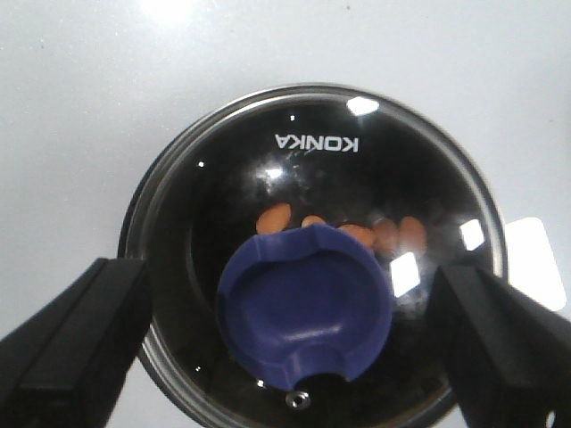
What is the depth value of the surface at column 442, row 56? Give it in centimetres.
28.5
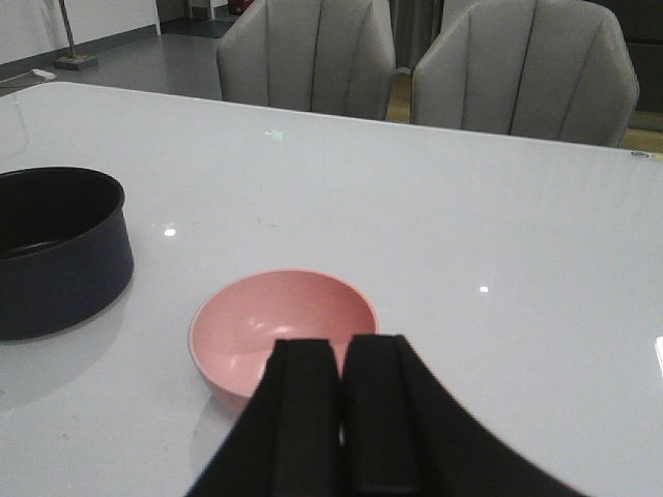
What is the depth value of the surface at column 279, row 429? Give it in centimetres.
8.1
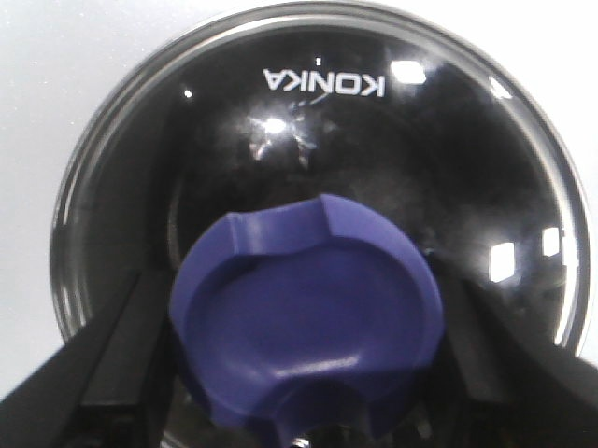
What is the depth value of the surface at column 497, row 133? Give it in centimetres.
13.8
